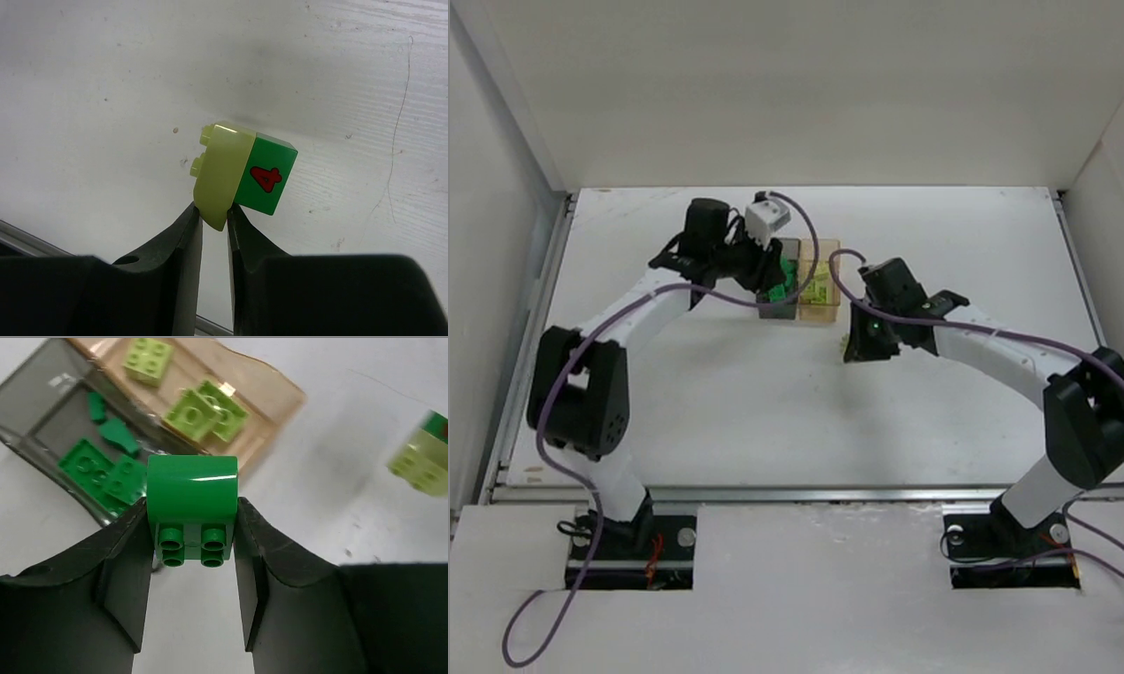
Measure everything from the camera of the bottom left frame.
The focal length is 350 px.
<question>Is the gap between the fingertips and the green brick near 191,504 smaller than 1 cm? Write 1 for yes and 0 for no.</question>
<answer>0</answer>
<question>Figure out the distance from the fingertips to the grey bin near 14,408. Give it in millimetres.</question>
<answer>The gap from the gripper tips to the grey bin near 14,408 is around 175 mm.</answer>
